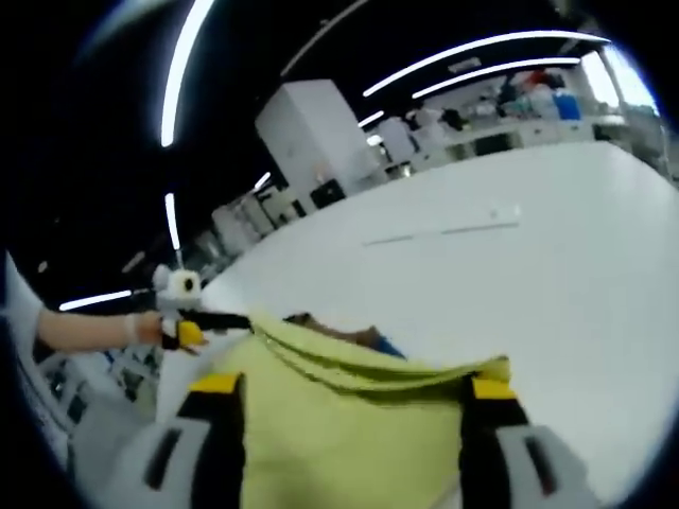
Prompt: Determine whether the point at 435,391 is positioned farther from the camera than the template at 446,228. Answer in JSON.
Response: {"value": false}

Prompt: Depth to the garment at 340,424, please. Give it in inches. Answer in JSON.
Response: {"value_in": 5.3}

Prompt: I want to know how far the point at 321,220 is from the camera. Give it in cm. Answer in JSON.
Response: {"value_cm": 100.3}

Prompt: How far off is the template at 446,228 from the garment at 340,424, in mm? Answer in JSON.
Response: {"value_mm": 309}

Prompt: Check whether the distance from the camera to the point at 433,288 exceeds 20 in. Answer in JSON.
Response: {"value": false}

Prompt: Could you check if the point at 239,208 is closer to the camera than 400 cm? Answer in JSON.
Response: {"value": false}

